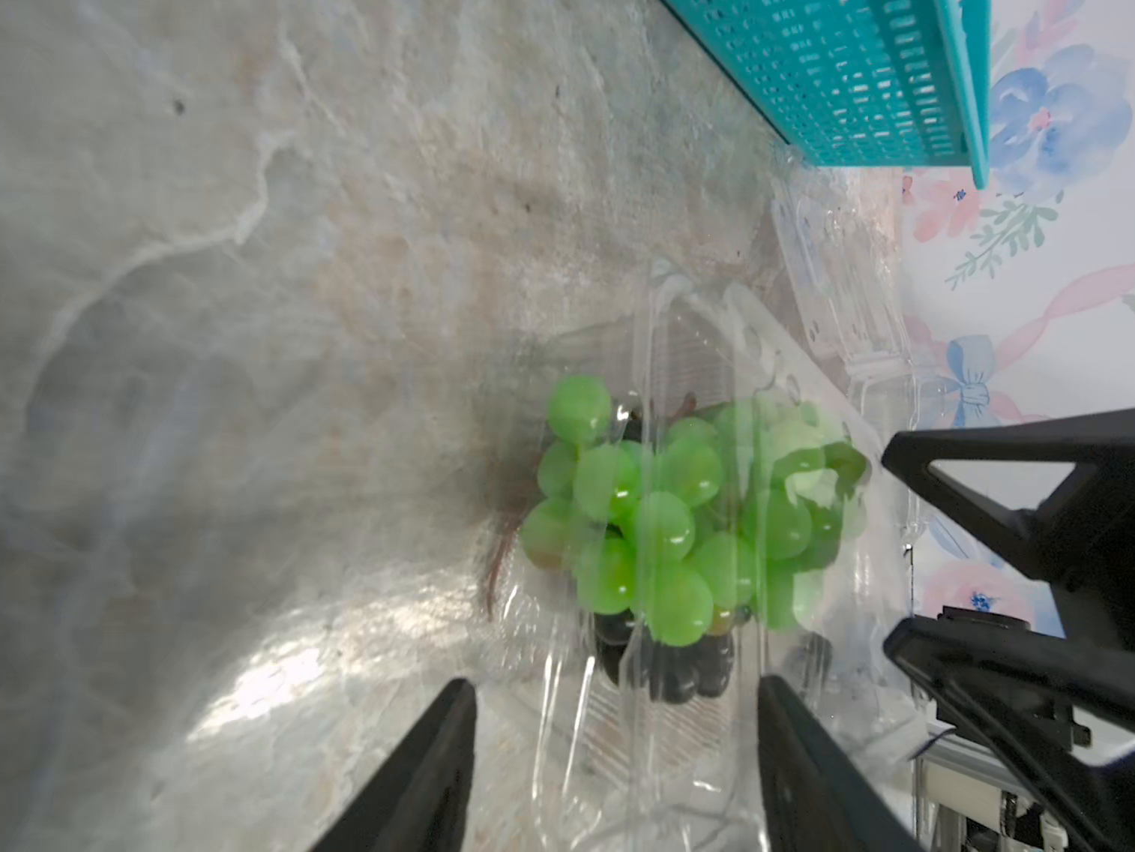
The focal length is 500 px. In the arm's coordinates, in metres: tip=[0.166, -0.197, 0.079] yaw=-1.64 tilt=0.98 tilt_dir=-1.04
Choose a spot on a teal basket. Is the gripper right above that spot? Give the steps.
Teal basket: at (847, 37)
Going straight down, the gripper lands at: (427, 612)
Gap right in the image: about 0.151 m
Gap up in the image: about 0.202 m
Image right, in the arm's axes = (cos(yaw), sin(yaw)) = (cos(-1.64), sin(-1.64)) = (-0.069, -0.998)
Image up, in the arm's axes = (-sin(yaw), cos(yaw)) = (0.998, -0.069)
Move = gap right * image right + gap up * image up = 0.151 * (-0.069, -0.998) + 0.202 * (0.998, -0.069) = (0.191, -0.165) m
Goal = tip + move = (0.166, -0.197) + (0.191, -0.165) = (0.357, -0.362) m
Length of the move = sqrt(0.191^2 + (-0.165)^2) = 0.252 m
Lined up (within 0.02 m)? 0.252 >= 0.02, so no
